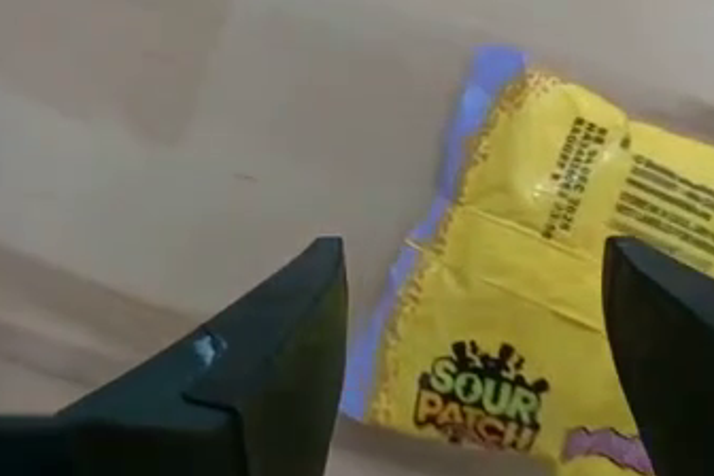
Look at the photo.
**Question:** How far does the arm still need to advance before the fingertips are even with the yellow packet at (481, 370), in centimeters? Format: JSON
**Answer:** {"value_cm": 1.2}

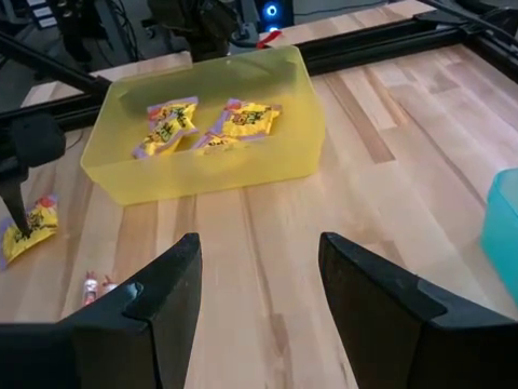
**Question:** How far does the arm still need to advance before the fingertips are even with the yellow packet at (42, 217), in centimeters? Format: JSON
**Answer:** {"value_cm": 26.8}

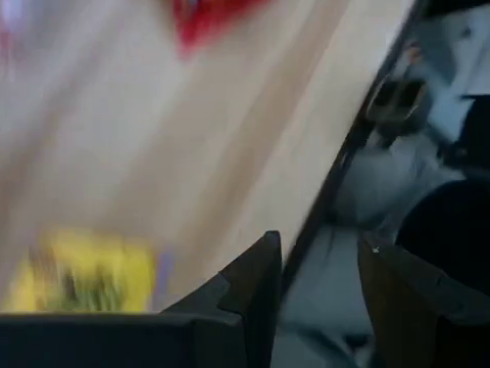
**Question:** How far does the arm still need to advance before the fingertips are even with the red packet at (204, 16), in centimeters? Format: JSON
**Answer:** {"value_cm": 11.0}

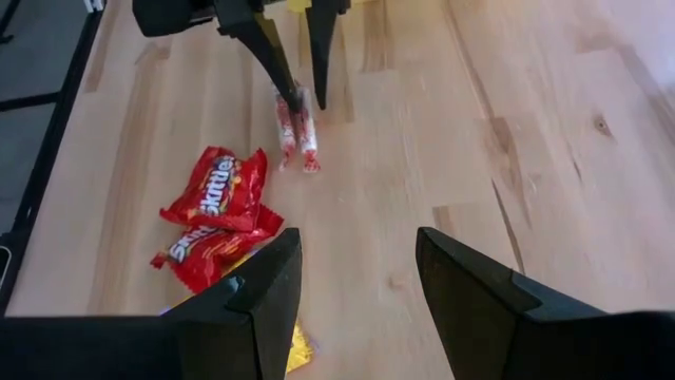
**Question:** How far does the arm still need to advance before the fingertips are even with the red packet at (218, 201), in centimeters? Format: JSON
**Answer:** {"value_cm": 12.5}

